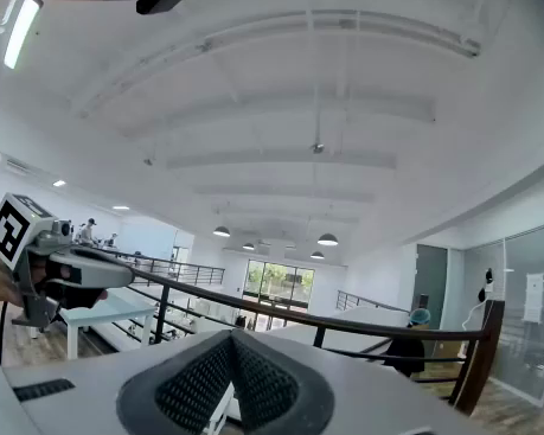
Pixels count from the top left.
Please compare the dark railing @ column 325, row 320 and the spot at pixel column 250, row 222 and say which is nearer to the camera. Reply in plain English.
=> I'd say the dark railing @ column 325, row 320.
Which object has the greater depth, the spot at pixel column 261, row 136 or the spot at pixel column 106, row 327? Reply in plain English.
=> That would be the spot at pixel column 261, row 136.
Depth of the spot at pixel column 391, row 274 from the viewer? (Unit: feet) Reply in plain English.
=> It's roughly 12.5 feet from the lens.
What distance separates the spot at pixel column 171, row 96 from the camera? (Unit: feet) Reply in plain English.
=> It's 8.6 feet away.
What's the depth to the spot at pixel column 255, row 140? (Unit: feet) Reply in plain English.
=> Close to 12.4 feet.
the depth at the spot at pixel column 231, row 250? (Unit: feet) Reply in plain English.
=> Around 24.4 feet.
